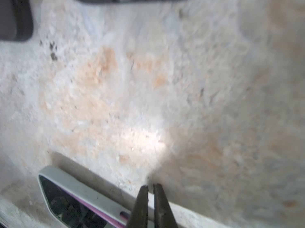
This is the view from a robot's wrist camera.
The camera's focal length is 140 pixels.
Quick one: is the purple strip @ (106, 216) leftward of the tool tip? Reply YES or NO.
YES
